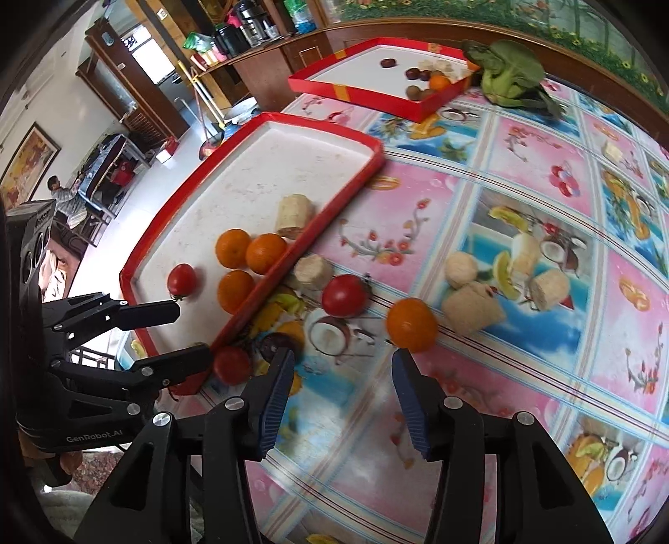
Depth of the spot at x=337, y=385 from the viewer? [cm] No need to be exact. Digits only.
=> 17
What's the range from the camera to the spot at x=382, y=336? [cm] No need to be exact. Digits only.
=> 18
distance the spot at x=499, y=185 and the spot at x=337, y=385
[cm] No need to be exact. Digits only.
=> 22
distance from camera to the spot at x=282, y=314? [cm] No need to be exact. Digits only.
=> 21
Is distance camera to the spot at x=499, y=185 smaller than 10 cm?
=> Nope.
